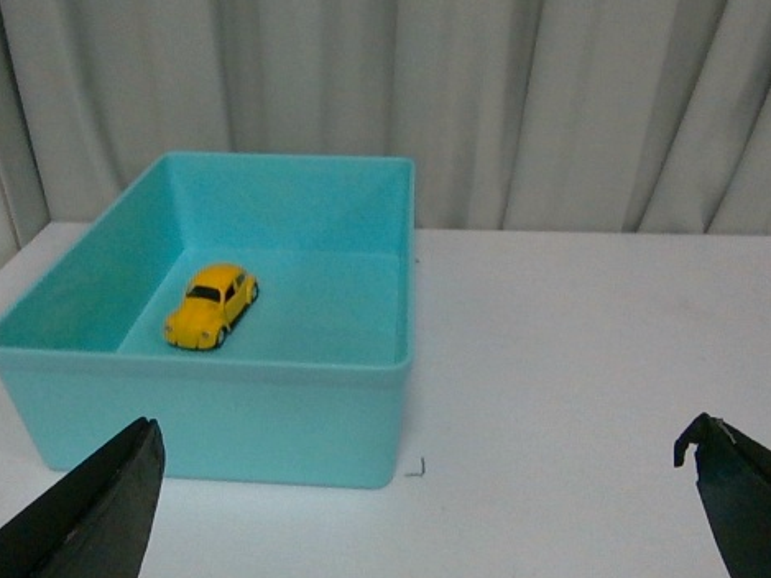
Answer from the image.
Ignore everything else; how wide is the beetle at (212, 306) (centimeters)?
Something like 5 centimeters.
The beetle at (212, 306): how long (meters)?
Approximately 0.08 meters.
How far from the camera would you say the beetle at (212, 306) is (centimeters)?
Depth: 51 centimeters.
